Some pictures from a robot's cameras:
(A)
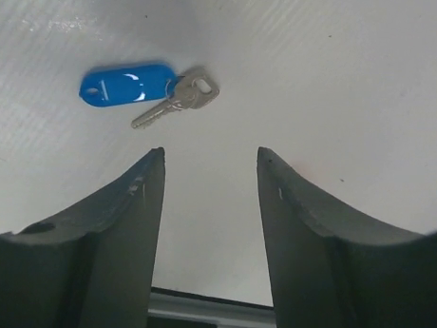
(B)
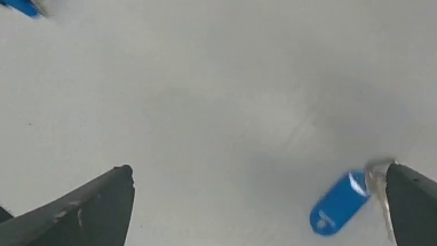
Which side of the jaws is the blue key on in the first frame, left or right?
Left.
